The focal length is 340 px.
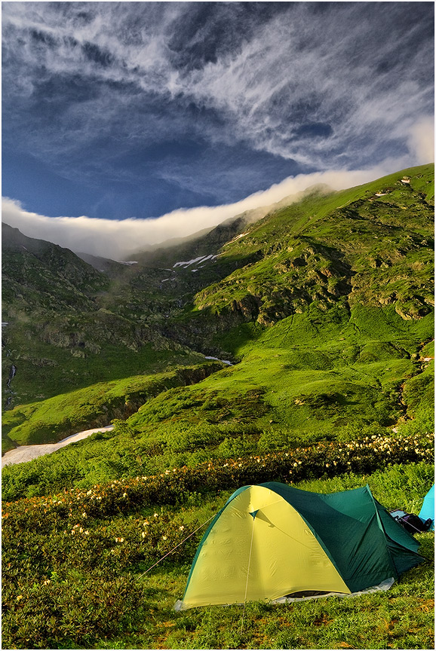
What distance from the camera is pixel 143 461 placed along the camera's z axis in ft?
89.1

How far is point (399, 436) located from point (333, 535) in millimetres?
19795

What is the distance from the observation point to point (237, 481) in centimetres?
2070

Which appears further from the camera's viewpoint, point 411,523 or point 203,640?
point 411,523

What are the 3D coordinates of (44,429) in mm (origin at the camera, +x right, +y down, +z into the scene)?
(-31807, 19057, 63000)

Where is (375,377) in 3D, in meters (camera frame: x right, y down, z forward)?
(29.84, 9.95, 65.06)

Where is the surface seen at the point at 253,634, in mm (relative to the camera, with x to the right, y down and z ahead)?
(921, 8128, 9000)

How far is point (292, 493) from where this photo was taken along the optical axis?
1279cm

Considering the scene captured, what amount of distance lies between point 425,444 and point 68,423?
196ft

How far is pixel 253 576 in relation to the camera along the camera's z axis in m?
11.0

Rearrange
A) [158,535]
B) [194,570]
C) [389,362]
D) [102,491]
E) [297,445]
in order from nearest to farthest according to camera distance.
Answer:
1. [194,570]
2. [158,535]
3. [102,491]
4. [297,445]
5. [389,362]

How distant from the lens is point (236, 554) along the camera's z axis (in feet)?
37.2

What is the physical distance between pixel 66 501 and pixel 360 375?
62347 mm

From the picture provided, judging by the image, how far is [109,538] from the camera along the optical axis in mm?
14047

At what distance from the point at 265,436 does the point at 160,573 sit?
68.1 ft

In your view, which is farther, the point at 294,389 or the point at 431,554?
the point at 294,389

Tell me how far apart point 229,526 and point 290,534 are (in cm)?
205

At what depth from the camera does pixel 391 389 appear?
182 ft

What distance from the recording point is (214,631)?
9.26 m

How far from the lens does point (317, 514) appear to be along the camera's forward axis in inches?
483

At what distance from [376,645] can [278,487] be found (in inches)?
202

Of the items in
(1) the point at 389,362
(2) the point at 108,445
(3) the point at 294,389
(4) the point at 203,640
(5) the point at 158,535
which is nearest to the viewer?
(4) the point at 203,640

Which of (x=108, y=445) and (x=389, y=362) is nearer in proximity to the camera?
(x=108, y=445)
